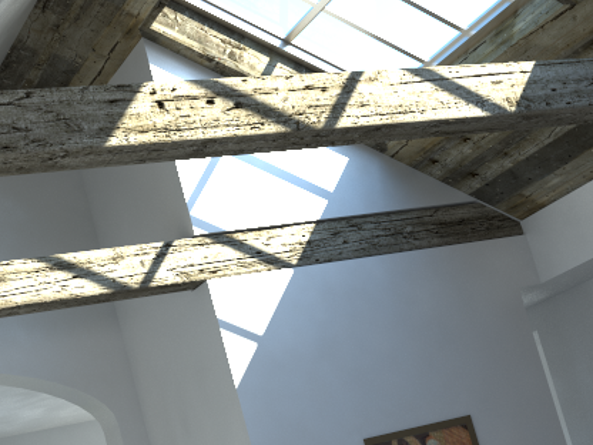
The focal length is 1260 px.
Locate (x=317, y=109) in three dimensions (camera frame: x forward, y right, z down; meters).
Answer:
(4.89, 0.08, -0.43)

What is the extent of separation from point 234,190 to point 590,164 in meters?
2.00

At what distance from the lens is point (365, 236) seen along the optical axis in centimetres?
727

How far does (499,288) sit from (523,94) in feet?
7.73

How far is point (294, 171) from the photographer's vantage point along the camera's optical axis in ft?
23.6

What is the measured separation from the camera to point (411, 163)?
297 inches

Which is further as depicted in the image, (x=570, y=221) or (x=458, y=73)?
(x=570, y=221)

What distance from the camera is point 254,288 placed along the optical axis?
6788 mm

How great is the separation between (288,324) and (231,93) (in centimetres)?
232

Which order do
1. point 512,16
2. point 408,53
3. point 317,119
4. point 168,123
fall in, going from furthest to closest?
point 408,53 → point 512,16 → point 317,119 → point 168,123

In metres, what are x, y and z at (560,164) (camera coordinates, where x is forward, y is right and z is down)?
(7.24, 1.49, -0.32)

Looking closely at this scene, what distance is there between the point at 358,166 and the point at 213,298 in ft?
4.32

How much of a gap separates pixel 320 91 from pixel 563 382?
165 inches

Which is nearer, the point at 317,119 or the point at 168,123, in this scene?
the point at 168,123

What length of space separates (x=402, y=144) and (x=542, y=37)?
1293 mm

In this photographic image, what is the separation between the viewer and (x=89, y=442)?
12.8m

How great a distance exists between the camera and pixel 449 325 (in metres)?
7.31

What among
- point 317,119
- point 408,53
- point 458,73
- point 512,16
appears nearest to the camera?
point 317,119

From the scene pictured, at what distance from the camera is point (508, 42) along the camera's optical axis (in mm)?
6486

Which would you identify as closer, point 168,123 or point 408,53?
point 168,123

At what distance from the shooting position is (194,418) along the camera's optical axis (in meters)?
6.99

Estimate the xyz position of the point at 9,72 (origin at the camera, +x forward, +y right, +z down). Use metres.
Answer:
(7.60, -1.71, -0.89)

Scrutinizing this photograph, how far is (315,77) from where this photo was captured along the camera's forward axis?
16.2 feet
